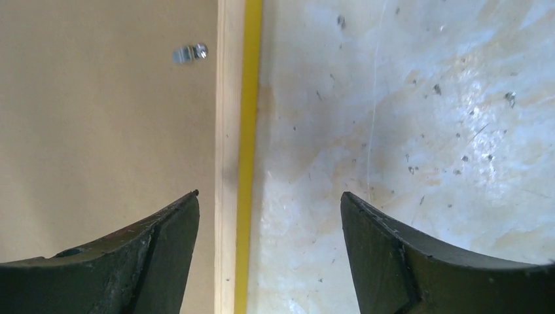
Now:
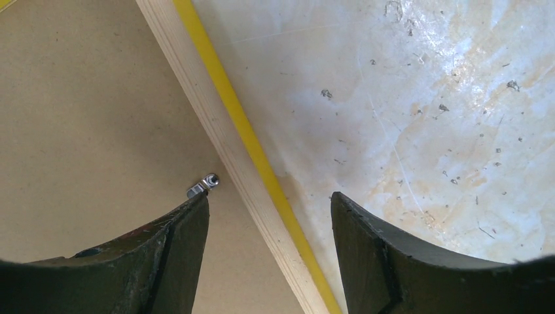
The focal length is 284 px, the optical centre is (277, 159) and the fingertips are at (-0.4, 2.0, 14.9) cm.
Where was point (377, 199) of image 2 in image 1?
[334, 152]
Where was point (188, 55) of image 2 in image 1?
out of view
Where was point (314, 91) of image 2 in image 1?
[332, 13]
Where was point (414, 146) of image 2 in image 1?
[393, 115]
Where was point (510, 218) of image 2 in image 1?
[442, 234]
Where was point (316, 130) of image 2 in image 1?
[315, 54]
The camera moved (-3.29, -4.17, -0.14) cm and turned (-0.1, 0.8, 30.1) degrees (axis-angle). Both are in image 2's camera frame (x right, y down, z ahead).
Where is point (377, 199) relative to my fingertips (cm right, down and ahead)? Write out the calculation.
Same point in image 1: (334, 152)
Lens distortion: small
With the camera's turn undone = (334, 152) rotated by (0.1, -0.8, -30.1) degrees = (319, 125)
Parallax in y = 125 - 199 = -74 px
Pixels from centre = 125 - 159 = -34 px
Depth = (focal length * move down - pixels from centre * move ahead) / parallax = (284 * (-4.17) - (-34) * (-0.14)) / (-74) = (-1184.28 - 4.76) / (-74) = -1189.04 / (-74) = 16.1 cm
Right of the camera = (x - centre x) * depth / focal length = (377 - 277) * 16.1 / 284 = 5.7 cm
Down from the camera = (y - centre y) * depth / focal length = (199 - 159) * 16.1 / 284 = 2.3 cm
Offset = (right, down, depth) - fingertips = (5.7, 2.3, 16.1) - (-0.4, 2.0, 14.9) = (6.1, 0.3, 1.2) cm
Between the fingers? no
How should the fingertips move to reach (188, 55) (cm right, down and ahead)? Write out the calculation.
Same point in image 1: out of view, so can't triangulate
Depth by eye ≈ 13.4 cm
Right of the camera = (x - centre x) * depth / focal length = (188 - 277) * 13.4 / 284 = -4.2 cm
Down from the camera = (y - centre y) * depth / focal length = (55 - 159) * 13.4 / 284 = -4.9 cm
Offset = (right, down, depth) - fingertips = (-4.2, -4.9, 13.4) - (-0.4, 2.0, 14.9) = (-3.8, -6.9, -1.5) cm
Between the fingers? no
